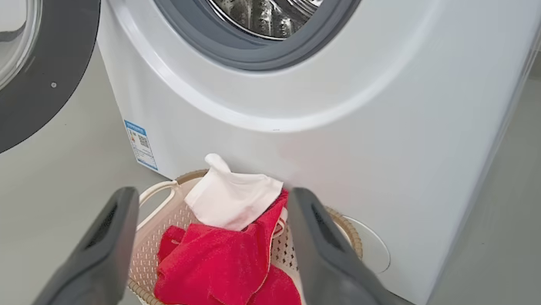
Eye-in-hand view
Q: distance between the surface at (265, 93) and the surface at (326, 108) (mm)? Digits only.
89
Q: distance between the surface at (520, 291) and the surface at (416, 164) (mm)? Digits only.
317
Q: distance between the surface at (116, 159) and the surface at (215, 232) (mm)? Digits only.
475
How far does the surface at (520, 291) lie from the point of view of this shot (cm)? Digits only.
59.7
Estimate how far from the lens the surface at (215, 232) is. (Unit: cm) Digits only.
50.1
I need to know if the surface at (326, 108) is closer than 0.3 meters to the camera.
No
